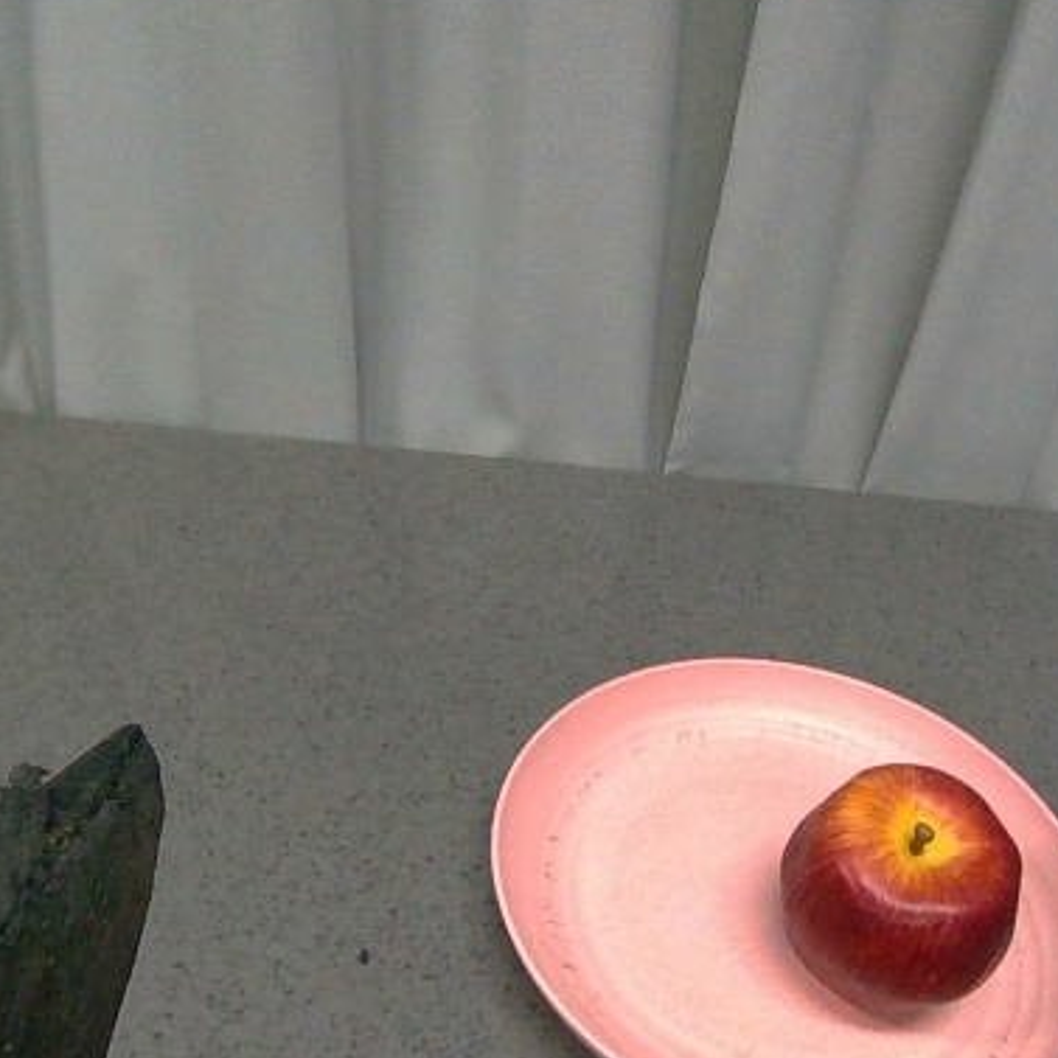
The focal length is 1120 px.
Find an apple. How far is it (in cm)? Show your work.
Position in the image: (902, 865)
Opposite edges: (816, 976), (987, 805)
Apparent span = √((987 − 816)² + (976 − 805)²) = 242 px
Physical span ≈ 8.3 cm
Depth = focal length × physical span / apparent span = 1120 × 8.3 / 242 = 38.4 cm
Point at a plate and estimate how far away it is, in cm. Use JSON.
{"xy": [646, 809], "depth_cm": 47.3}
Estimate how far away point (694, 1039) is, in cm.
38.5
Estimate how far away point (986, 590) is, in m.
0.639
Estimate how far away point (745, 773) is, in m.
0.493
